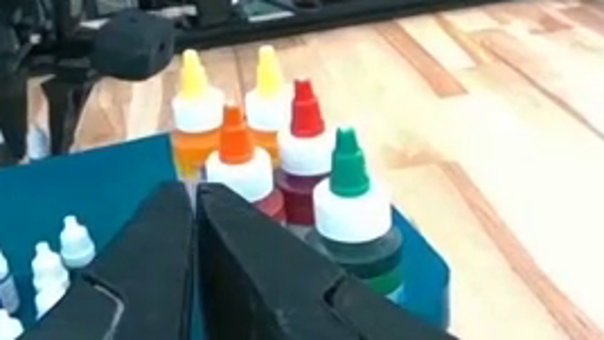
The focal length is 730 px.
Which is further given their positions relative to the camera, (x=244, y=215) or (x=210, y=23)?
(x=210, y=23)

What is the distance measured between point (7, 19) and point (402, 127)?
0.287m

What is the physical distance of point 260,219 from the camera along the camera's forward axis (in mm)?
93

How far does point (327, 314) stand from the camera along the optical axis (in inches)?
2.79

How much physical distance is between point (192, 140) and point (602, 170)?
248 mm

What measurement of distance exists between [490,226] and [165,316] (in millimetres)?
380

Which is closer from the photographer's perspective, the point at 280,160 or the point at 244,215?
the point at 244,215

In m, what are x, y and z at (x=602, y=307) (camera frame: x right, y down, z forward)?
(0.129, 0.059, 0.367)

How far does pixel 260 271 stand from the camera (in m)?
0.079

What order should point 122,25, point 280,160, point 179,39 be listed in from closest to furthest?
point 280,160 < point 122,25 < point 179,39

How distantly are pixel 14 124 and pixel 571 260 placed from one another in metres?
0.346

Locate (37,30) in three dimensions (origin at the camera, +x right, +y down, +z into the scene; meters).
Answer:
(-0.158, -0.083, 0.414)

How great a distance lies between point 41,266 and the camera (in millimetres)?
348

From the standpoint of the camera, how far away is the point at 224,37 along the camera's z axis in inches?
29.26

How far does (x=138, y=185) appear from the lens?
40.3 cm

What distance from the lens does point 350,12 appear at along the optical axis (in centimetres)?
77.2

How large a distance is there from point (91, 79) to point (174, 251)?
0.409m

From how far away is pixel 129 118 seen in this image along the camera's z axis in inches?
24.18

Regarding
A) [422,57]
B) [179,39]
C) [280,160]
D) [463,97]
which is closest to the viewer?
[280,160]

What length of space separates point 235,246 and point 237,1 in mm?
710

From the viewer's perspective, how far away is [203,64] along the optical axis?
2.342ft

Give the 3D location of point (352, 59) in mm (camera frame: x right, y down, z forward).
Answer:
(43, -101, 684)

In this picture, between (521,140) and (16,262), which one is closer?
(16,262)
